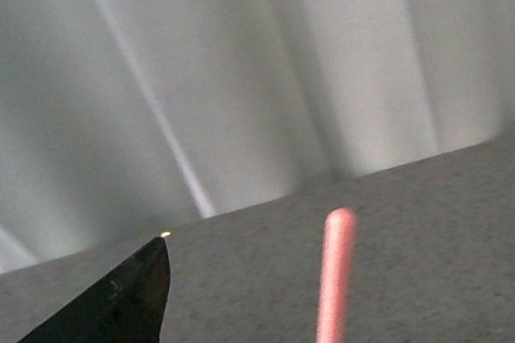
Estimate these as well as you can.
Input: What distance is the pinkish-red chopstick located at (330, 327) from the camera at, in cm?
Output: Depth: 17.2 cm.
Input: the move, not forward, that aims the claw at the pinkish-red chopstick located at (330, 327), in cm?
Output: Shift 1.0 cm to the left and 7.1 cm down.
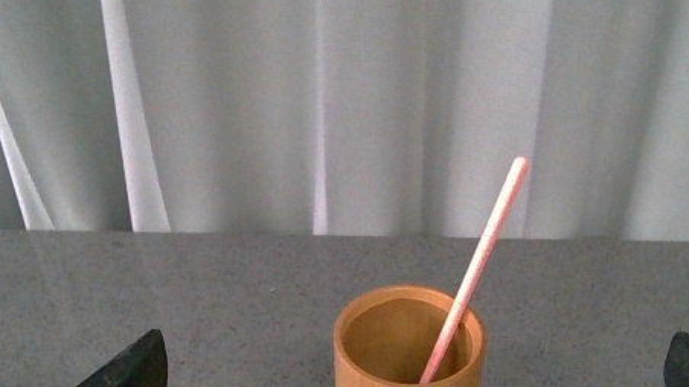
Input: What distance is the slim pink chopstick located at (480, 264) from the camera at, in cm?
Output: Depth: 32.1 cm.
